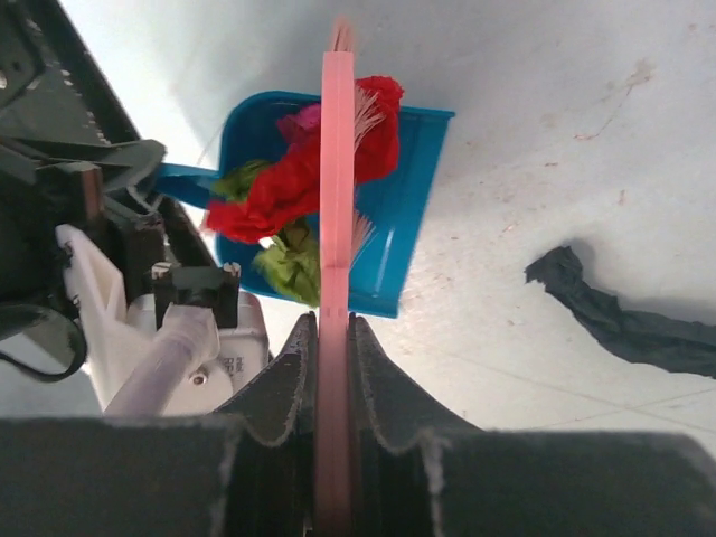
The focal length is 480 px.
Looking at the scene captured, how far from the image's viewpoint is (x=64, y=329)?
165 millimetres

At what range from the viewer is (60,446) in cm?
3.1

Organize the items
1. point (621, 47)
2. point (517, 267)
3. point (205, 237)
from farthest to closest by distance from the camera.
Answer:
point (205, 237) → point (517, 267) → point (621, 47)

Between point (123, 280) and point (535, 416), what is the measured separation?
25.5cm

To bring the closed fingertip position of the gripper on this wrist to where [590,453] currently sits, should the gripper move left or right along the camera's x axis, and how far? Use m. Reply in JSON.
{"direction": "right", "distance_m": 0.023}

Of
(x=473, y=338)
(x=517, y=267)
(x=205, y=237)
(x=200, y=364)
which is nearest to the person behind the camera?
(x=200, y=364)

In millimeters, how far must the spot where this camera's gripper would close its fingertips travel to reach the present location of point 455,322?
162

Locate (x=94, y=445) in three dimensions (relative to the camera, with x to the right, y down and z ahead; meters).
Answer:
(-0.018, 0.012, 0.031)

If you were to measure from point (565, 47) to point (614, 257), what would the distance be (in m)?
0.107

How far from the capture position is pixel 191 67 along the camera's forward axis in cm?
28.3

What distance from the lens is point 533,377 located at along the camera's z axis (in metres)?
0.295

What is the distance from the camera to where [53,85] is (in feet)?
1.038

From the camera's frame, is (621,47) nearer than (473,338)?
Yes

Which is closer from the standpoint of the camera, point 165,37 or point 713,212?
point 713,212

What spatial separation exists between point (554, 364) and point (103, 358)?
24.2 cm

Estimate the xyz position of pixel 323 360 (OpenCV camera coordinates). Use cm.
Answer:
(-0.7, 2.0, 10.3)

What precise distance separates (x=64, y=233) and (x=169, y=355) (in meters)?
0.061

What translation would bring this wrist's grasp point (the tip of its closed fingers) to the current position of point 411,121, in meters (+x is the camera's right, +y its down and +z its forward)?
(0.035, -0.095, 0.107)

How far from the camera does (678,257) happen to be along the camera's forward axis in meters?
0.244

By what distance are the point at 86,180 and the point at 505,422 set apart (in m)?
0.276

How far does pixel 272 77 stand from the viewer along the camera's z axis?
0.887 feet

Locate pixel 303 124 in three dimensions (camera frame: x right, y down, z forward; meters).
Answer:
(-0.027, -0.071, 0.239)

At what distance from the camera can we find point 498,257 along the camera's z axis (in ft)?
0.892

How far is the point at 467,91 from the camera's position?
0.796 ft

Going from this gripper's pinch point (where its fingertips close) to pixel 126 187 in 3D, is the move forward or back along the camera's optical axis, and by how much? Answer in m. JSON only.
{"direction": "forward", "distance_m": 0.046}

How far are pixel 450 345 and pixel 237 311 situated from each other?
0.192m

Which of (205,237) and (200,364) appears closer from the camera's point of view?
(200,364)
